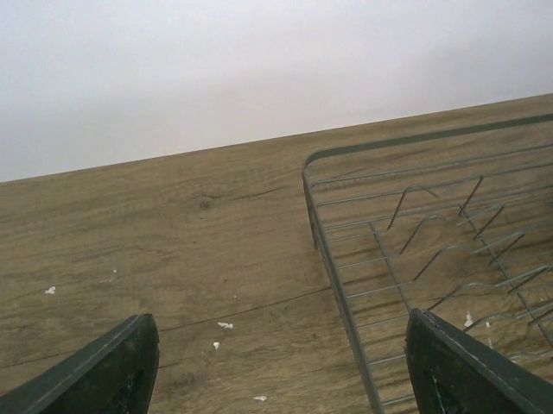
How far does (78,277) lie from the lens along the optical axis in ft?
1.14

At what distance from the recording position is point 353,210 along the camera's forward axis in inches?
15.58

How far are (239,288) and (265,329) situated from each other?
4.9 cm

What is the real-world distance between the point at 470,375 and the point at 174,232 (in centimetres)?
35.2

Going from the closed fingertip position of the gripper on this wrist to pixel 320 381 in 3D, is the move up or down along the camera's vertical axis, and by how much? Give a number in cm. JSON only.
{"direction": "down", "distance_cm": 11.5}

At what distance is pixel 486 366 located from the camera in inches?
2.42

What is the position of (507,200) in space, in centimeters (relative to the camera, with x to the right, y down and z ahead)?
(27.4, -1.1, 40.3)

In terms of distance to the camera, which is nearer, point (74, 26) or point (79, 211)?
point (74, 26)

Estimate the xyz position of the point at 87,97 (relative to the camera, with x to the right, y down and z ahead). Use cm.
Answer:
(-20.4, -12.0, 35.6)

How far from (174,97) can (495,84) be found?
439 millimetres

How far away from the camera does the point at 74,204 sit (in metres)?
0.40

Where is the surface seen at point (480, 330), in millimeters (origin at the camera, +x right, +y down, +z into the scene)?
(190, 115, 317)

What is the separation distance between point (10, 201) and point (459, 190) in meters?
0.54

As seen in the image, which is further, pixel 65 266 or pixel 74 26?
pixel 65 266

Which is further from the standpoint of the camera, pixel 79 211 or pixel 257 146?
pixel 257 146

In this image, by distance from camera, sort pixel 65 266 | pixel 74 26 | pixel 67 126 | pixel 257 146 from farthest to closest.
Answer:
pixel 257 146 → pixel 67 126 → pixel 65 266 → pixel 74 26

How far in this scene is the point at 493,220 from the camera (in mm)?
387

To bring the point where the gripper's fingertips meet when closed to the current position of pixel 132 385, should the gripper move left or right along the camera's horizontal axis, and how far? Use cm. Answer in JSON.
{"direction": "left", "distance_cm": 3.6}

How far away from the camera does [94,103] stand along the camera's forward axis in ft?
1.20

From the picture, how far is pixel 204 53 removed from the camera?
346 mm

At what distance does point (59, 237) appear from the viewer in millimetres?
376

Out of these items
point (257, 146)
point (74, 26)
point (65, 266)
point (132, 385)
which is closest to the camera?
point (132, 385)

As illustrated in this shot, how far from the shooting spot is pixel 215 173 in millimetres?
428

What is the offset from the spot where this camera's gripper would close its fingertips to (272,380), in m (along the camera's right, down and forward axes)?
(-0.007, 0.115, 0.199)

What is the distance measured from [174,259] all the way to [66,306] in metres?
0.11

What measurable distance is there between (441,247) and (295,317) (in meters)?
0.18

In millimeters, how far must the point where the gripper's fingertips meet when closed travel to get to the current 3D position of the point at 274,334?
236
